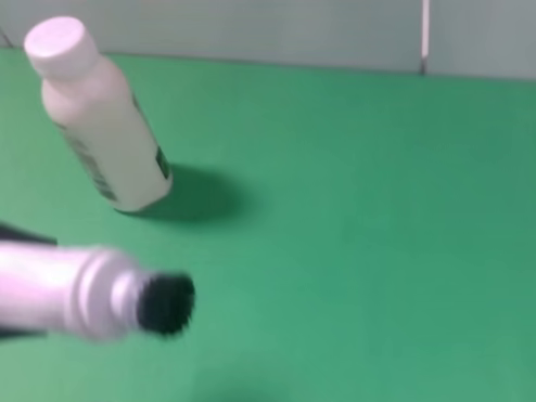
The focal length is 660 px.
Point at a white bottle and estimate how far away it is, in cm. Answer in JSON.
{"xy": [88, 96], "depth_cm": 41.9}
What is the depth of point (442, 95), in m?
0.571
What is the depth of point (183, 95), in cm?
59.2
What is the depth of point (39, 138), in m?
0.573
